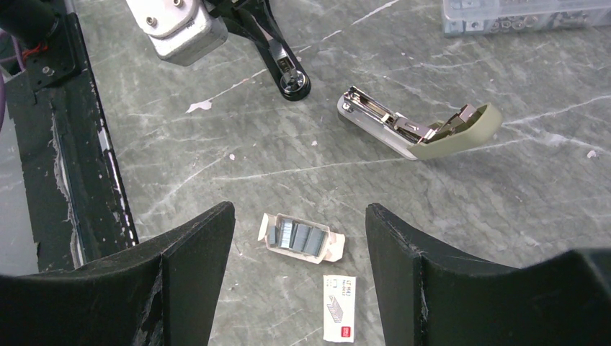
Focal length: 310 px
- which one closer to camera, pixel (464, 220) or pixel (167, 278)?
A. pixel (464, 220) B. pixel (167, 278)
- B
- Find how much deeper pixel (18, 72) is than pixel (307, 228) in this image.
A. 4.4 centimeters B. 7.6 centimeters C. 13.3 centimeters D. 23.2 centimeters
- C
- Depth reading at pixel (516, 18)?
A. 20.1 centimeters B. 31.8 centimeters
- B
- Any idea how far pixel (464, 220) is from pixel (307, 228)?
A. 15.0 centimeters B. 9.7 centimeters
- A
